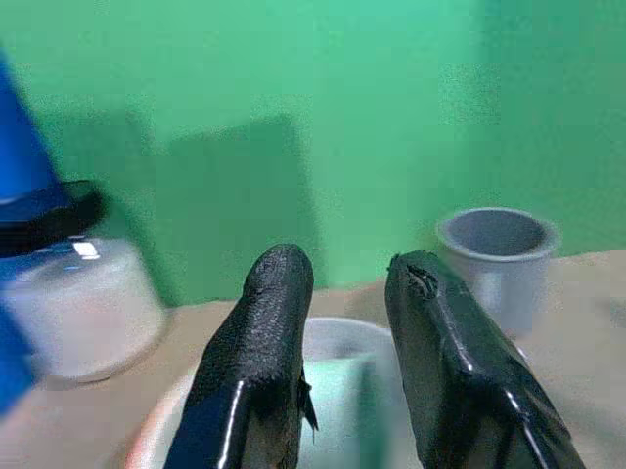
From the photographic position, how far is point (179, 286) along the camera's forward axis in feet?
1.434

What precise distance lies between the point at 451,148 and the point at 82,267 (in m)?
0.342

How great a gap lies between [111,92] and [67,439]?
288 millimetres

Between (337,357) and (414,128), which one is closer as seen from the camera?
(337,357)

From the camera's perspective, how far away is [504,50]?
336 mm

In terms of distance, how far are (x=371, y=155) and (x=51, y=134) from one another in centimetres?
29.4

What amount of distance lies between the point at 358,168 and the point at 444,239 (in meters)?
0.104

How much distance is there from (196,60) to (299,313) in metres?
0.323

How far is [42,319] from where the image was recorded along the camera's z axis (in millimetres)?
328

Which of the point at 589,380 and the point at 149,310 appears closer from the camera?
the point at 589,380

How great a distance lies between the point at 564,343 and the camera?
0.323 meters

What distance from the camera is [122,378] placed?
363 mm

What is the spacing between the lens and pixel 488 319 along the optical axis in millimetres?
69

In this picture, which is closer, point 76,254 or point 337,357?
point 337,357

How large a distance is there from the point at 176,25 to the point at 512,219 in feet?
1.084

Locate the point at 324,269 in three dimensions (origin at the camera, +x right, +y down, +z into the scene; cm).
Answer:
(0.8, 3.8, 43.1)

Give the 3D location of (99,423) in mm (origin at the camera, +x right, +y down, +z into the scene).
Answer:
(-176, 153, 321)

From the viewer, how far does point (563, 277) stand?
399 mm

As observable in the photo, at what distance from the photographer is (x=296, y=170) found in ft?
1.252

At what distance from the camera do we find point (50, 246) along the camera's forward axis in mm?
301

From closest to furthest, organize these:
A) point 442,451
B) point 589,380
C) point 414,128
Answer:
point 442,451 < point 589,380 < point 414,128

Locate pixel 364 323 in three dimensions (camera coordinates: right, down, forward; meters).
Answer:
(0.031, 0.059, 0.263)

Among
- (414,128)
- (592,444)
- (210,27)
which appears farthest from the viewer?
(414,128)
